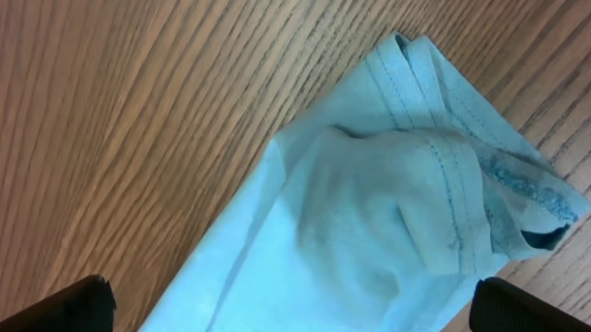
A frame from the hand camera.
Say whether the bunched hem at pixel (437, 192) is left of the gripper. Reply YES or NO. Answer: NO
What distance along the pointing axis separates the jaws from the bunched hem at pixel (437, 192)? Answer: It's 6.6 centimeters.
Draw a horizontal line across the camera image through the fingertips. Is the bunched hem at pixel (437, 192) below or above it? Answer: In the camera image, the bunched hem at pixel (437, 192) is above the fingertips.
